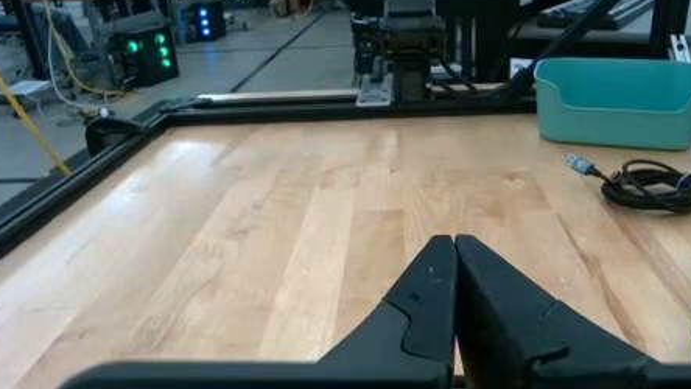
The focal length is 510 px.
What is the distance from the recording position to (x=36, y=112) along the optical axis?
4019 millimetres

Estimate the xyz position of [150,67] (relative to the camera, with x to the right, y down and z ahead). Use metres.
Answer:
(-1.731, -1.143, 4.701)

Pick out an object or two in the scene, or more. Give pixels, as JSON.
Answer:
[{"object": "teal tray", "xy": [626, 100]}]

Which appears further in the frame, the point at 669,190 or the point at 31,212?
the point at 31,212

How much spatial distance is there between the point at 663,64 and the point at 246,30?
610.7cm

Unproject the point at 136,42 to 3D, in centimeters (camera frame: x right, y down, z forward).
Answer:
(-182.0, -133.9, 460.8)

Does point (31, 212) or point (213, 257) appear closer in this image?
point (213, 257)

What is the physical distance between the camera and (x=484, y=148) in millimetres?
602

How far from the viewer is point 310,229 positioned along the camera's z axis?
0.463 metres

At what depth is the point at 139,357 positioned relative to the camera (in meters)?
0.337

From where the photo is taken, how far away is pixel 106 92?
4356 millimetres

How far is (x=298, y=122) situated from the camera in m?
0.745

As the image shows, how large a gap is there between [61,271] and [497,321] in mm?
446

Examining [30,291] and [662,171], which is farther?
[662,171]

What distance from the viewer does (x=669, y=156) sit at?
0.535 meters

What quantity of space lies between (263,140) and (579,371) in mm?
660

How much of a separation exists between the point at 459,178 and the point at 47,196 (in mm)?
419

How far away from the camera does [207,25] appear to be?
5.804 meters
